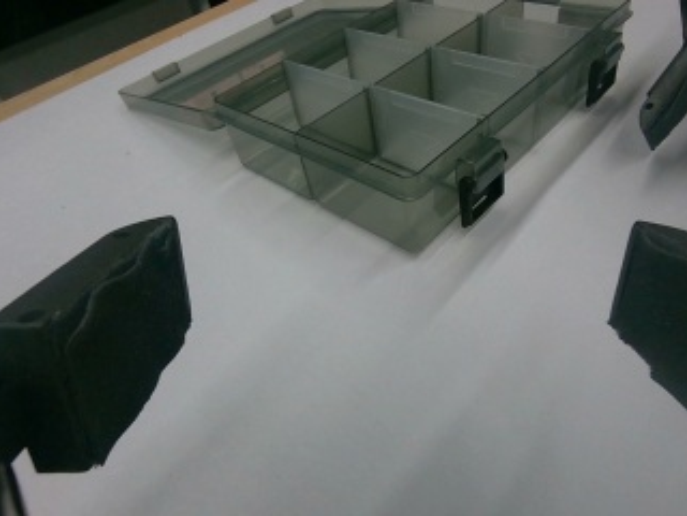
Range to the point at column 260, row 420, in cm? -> Roughly 15.8 cm.
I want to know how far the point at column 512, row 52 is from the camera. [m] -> Roughly 0.259 m.
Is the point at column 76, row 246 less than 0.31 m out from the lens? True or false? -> True.
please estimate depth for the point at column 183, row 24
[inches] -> Roughly 20.3 in.
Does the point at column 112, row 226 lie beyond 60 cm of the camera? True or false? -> False.
